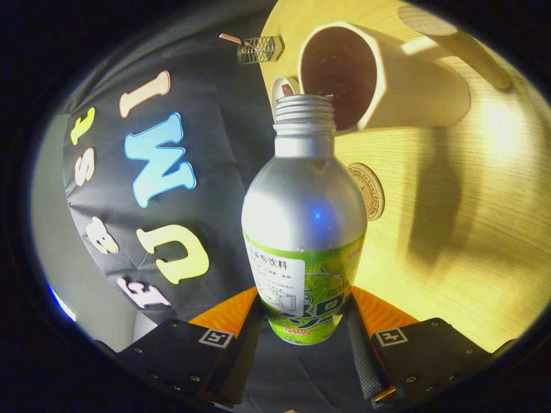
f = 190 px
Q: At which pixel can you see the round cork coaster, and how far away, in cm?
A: <372, 192>, 23.7 centimetres
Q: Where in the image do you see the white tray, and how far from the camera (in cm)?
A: White tray not found.
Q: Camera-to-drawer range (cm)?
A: Not in the image.
